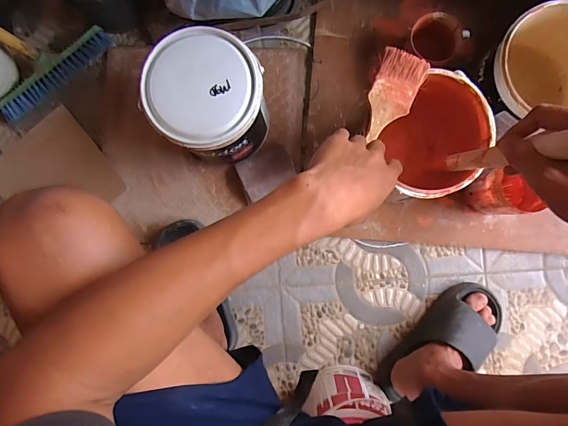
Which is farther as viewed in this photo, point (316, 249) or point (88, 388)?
point (316, 249)

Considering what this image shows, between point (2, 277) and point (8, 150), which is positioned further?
point (8, 150)

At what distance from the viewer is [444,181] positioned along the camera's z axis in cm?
63.6

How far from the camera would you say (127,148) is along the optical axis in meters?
0.719

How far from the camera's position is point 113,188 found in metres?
0.714

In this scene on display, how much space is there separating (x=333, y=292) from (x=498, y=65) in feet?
1.528

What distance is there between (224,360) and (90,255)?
0.706ft

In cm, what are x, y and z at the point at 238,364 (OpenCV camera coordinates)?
(-5.7, 18.9, 44.9)

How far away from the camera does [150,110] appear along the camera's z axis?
52.3cm

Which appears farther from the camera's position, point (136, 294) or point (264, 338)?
point (264, 338)

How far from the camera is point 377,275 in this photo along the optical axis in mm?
702

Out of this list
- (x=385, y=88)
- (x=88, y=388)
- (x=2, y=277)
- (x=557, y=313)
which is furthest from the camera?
(x=557, y=313)

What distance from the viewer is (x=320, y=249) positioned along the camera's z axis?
0.706m

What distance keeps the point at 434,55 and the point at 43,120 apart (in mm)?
764

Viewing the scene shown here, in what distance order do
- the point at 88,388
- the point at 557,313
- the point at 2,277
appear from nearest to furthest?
the point at 88,388 < the point at 2,277 < the point at 557,313

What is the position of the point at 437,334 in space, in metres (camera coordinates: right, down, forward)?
(0.295, 0.233, 0.692)

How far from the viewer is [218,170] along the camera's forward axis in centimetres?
71.2

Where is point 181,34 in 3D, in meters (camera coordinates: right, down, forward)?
(-0.149, -0.261, 0.527)

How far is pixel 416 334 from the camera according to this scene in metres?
0.697

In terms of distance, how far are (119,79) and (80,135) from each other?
0.137 meters

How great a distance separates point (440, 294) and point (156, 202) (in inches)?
22.95

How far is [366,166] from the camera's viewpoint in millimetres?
323

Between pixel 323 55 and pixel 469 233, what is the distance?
17.56 inches
